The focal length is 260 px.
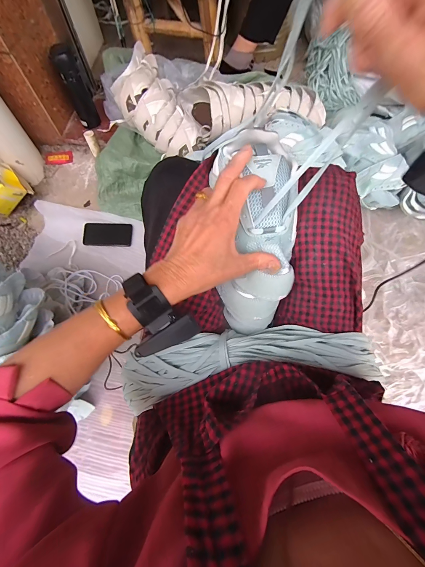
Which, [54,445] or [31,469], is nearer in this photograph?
[31,469]

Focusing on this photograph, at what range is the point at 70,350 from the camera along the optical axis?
229 mm

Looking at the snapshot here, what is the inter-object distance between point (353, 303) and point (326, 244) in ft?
0.299

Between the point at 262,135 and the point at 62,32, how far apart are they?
2.857ft

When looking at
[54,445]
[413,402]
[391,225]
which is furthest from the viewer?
[391,225]

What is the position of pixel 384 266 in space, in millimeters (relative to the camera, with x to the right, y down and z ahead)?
(508, -51, 754)

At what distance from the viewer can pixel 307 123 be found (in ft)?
2.299

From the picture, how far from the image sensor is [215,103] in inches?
29.72

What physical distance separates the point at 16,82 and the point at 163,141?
0.423m

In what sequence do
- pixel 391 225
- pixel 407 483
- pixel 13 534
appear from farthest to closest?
pixel 391 225
pixel 407 483
pixel 13 534

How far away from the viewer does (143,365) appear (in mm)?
346

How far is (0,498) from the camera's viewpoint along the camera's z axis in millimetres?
155

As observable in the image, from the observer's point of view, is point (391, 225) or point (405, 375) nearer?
point (405, 375)

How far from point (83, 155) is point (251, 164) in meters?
0.801

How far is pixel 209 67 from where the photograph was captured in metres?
0.870

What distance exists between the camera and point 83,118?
83.5cm

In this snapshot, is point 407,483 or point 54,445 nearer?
point 407,483

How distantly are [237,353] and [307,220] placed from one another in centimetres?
20.2

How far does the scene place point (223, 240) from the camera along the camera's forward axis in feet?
0.899

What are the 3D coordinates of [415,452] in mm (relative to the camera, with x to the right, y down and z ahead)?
(155, 128, 194)

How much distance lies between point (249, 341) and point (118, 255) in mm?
615

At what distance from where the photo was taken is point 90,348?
23.6cm

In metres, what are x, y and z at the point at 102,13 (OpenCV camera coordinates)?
(-0.451, -1.104, 1.048)
